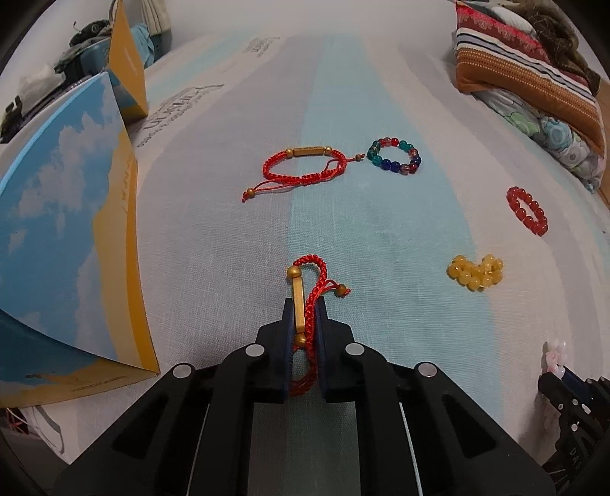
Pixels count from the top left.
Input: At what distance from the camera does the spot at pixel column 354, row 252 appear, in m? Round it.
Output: 0.15m from the camera.
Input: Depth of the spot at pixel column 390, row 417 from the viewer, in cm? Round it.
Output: The depth is 5cm.
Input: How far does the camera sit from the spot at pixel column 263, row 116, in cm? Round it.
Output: I'd estimate 26cm.
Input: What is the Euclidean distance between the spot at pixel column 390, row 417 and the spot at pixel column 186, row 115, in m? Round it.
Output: It's about 0.39m.
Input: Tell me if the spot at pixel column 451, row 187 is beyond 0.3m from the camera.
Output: no
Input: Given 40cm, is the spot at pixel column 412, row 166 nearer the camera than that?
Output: yes
